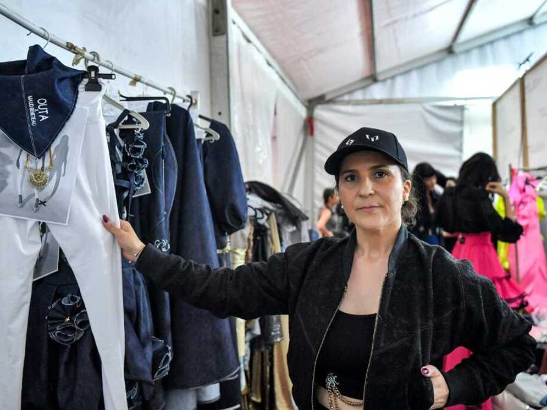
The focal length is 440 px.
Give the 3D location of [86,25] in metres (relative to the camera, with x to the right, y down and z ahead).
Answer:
(-0.60, -0.58, 1.41)

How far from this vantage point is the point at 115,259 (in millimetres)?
1038

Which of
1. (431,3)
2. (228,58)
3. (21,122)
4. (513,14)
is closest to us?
(21,122)

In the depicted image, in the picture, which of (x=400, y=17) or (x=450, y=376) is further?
(x=400, y=17)

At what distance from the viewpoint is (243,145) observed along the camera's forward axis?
287 cm

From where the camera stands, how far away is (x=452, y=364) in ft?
7.73

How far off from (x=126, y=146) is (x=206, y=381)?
2.33ft

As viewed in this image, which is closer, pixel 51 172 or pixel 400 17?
pixel 51 172

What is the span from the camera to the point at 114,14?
156 centimetres

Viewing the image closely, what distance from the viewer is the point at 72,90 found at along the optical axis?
98 cm

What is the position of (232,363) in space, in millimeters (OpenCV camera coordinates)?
(-125, 487, 1348)

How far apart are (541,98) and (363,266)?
3417 mm

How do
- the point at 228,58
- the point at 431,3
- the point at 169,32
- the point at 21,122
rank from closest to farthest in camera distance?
the point at 21,122, the point at 169,32, the point at 228,58, the point at 431,3

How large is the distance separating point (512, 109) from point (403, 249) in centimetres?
421

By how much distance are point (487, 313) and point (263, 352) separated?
143 centimetres

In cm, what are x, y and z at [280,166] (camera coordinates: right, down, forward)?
(6, -38, 436)

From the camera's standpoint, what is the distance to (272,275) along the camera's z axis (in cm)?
121

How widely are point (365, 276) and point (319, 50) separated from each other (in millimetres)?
3339

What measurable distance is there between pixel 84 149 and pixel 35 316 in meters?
0.39

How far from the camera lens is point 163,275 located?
112 cm

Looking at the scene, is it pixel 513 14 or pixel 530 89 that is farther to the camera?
pixel 513 14

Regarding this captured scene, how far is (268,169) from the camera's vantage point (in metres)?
3.52

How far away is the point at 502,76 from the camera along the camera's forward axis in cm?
587
